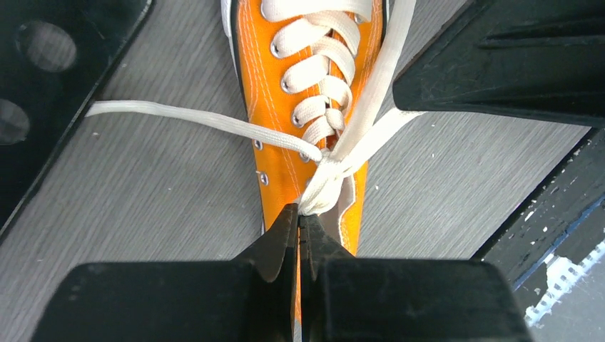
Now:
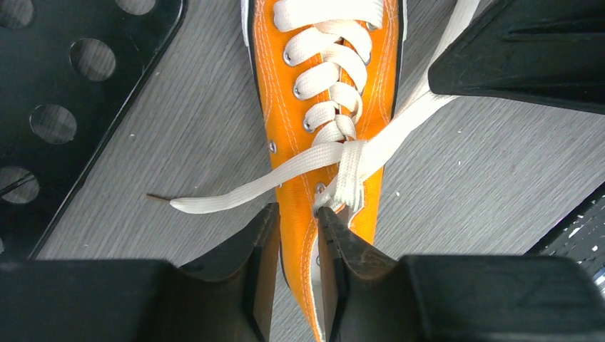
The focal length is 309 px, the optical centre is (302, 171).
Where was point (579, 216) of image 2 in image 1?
[533, 201]
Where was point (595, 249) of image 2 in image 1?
[545, 229]
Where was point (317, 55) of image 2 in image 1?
[307, 48]
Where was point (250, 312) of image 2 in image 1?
on the gripper
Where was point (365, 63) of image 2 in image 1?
[354, 56]
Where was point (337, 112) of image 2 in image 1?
[328, 106]
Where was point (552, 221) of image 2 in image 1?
[511, 206]
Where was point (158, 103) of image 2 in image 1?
[126, 98]
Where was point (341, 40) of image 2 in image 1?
[331, 33]
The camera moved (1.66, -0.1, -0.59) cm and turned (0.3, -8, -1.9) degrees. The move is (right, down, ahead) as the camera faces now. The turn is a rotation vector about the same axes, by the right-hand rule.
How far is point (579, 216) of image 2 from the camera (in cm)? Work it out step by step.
Match in image 1: (533, 201)
Lens distortion: small
With the camera's turn undone = (533, 201) rotated by (-0.3, 8, 1.9) degrees = (607, 216)
Parallax in x = 607 - 579 = 28 px
Pixels from centre = 607 - 302 = 305 px
Depth = (focal length * move right - pixels from centre * move ahead) / parallax = (309 * 1.66 - 305 * (-0.59)) / 28 = (512.94 - (-179.95)) / 28 = 692.89 / 28 = 24.7 cm
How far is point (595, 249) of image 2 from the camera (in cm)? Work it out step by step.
Match in image 1: (545, 229)
Lens distortion: small
With the camera's turn undone = (545, 229) rotated by (-0.3, 8, 1.9) degrees = (622, 249)
Parallax in x = 622 - 595 = 27 px
Pixels from centre = 622 - 302 = 320 px
Depth = (focal length * move right - pixels from centre * move ahead) / parallax = (309 * 1.66 - 320 * (-0.59)) / 27 = (512.94 - (-188.8)) / 27 = 701.74 / 27 = 26.0 cm
